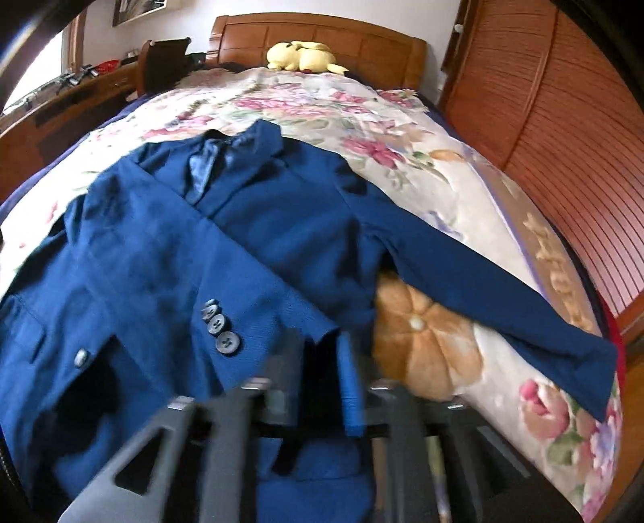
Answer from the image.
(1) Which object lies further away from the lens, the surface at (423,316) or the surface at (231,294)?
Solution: the surface at (423,316)
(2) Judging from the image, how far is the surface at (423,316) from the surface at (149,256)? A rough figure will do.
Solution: 25 cm
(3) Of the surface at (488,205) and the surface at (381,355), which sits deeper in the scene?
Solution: the surface at (488,205)
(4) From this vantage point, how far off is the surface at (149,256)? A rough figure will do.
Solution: 18 cm
